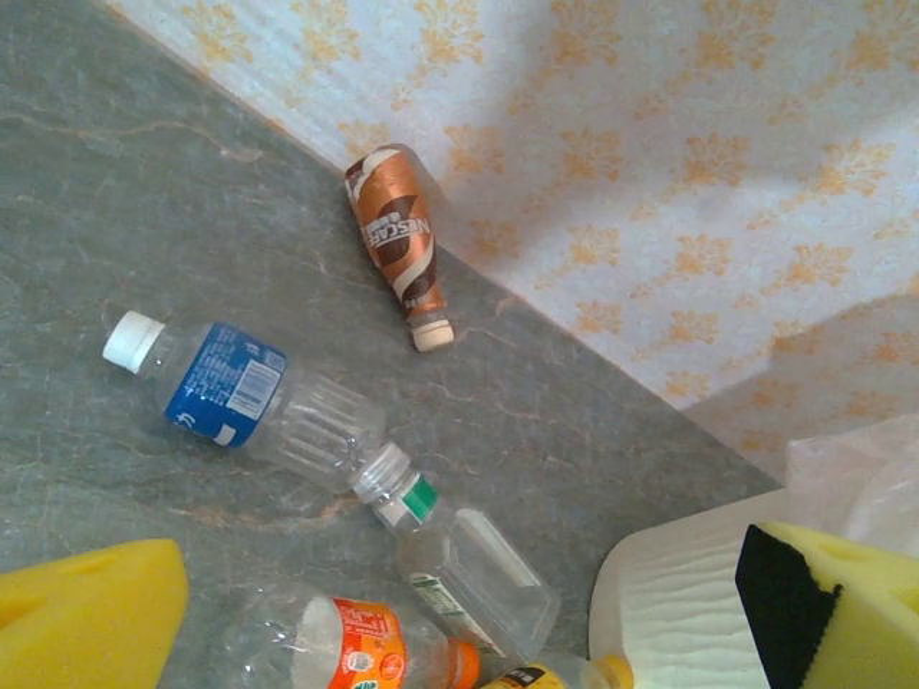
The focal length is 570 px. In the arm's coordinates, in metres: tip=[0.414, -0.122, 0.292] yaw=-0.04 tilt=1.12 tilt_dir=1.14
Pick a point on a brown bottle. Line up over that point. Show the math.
Brown bottle: pixel (395, 237)
Spot straight below the gripper: (130, 637)
Offset right in the picture ≈ 0.110 m
Offset up in the picture ≈ 0.285 m
Picture right, in the arm's axes = (cos(yaw), sin(yaw)) = (cos(-0.04), sin(-0.04)) = (0.999, -0.040)
Picture up, in the arm's axes = (-sin(yaw), cos(yaw)) = (0.040, 0.999)
Move = offset right * picture right + offset up * picture up = 0.110 * (0.999, -0.040) + 0.285 * (0.040, 0.999) = (0.121, 0.280) m
Target = tip + move = (0.414, -0.122) + (0.121, 0.280) = (0.535, 0.158) m
Length of the move = sqrt(0.121^2 + 0.280^2) = 0.305 m
Lined up to begin with (within 0.02 m)? 0.305 >= 0.02, so no
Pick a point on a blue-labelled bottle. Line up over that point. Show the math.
Blue-labelled bottle: pixel (237, 395)
Spot straight below the gripper: (130, 637)
Offset right in the picture ≈ 0.012 m
Offset up in the picture ≈ 0.117 m
Picture right, in the arm's axes = (cos(yaw), sin(yaw)) = (cos(-0.04), sin(-0.04)) = (0.999, -0.040)
Picture up, in the arm's axes = (-sin(yaw), cos(yaw)) = (0.040, 0.999)
Move = offset right * picture right + offset up * picture up = 0.012 * (0.999, -0.040) + 0.117 * (0.040, 0.999) = (0.017, 0.116) m
Target = tip + move = (0.414, -0.122) + (0.017, 0.116) = (0.431, -0.006) m
Length of the move = sqrt(0.017^2 + 0.116^2) = 0.117 m
Lined up to begin with (within 0.02 m)? 0.117 >= 0.02, so no
